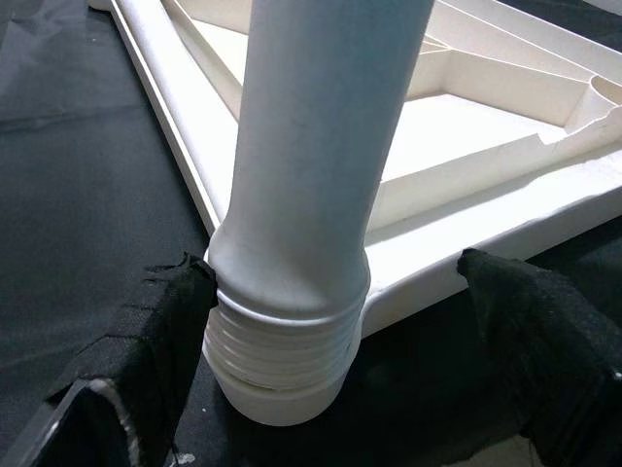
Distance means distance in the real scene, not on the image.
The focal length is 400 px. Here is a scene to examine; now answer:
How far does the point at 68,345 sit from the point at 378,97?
139 millimetres

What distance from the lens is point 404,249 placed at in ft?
0.530

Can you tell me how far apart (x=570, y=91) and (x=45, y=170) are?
338mm

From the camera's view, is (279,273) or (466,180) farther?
(466,180)

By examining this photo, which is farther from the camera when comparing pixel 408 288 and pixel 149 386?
pixel 408 288

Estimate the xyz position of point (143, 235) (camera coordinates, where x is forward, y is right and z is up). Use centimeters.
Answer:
(18.3, -8.0, -0.1)

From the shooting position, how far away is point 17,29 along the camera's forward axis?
1.154 feet

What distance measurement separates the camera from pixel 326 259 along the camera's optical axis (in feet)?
0.289

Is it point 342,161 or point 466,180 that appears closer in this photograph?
point 342,161

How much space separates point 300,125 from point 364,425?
105 mm

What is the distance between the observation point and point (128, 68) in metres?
0.314

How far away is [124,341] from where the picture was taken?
64mm

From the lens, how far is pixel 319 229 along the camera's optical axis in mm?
85

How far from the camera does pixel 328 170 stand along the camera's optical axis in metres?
0.075

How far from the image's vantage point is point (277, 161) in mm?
78

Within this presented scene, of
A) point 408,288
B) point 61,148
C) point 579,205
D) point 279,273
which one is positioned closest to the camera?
point 279,273

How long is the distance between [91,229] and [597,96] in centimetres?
31.5

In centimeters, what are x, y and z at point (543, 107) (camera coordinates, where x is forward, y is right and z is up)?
(28.6, 16.7, 9.1)

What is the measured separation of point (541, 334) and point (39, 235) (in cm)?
19.8

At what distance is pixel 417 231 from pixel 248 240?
0.098 m

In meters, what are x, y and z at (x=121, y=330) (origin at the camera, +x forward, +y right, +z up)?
(0.066, -0.032, -0.016)

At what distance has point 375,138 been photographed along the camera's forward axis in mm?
73

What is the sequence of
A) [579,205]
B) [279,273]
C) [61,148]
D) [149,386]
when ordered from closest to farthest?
[149,386]
[279,273]
[579,205]
[61,148]
